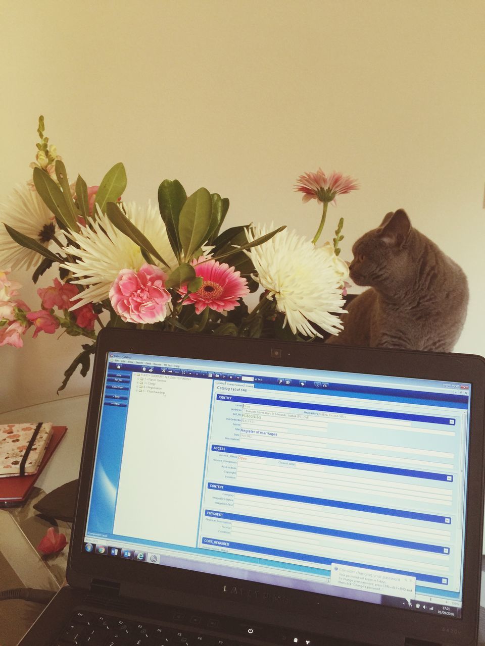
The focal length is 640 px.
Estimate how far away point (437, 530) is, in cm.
62.0
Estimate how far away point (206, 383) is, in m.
0.691
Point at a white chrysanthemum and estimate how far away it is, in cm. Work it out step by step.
Position in the image: (114, 250)
Edge pixels: (73, 281), (162, 220)
Size in the image = √((162 − 73)² + (281 − 220)²) = 108 px
Real size ≈ 11.2 cm
Depth = focal length × real size / size in the image = 640 × 11.2 / 108 = 66.4 cm
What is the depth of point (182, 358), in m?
0.699
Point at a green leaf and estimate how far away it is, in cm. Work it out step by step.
Position in the image: (172, 210)
Edge pixels: (170, 179), (177, 259)
Size in the image = √((177 − 170)² + (259 − 179)²) = 80 px
Real size ≈ 8.4 cm
Depth = focal length × real size / size in the image = 640 × 8.4 / 80 = 67.2 cm
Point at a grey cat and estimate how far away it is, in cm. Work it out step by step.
Position in the image: (404, 291)
Edge pixels: (386, 215), (418, 350)
Size in the image = √((418 − 386)² + (350 − 215)²) = 139 px
Real size ≈ 21.9 cm
Depth = focal length × real size / size in the image = 640 × 21.9 / 139 = 100.8 cm
